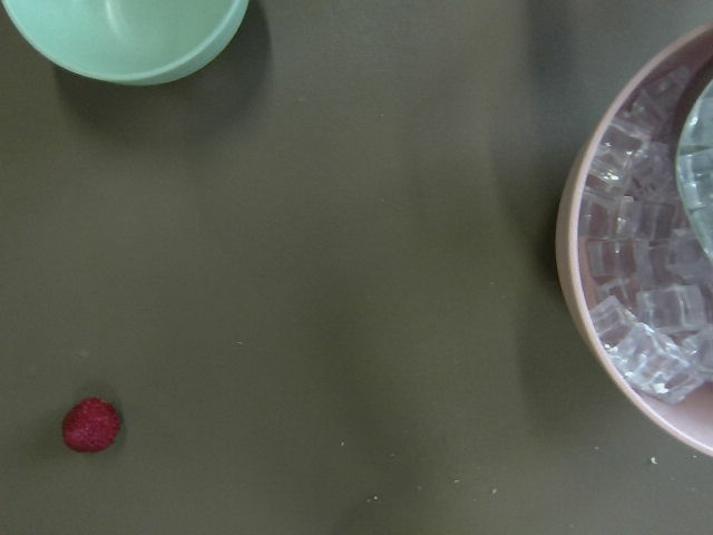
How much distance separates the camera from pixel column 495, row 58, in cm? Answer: ~30.9 centimeters
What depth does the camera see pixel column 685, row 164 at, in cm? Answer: ~22.0 centimeters
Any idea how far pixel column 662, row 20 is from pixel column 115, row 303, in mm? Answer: ~374 millimeters
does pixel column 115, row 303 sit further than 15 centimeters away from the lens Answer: yes
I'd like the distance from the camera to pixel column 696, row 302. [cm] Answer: ~25.3 centimeters
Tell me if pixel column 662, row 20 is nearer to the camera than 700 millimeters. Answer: yes
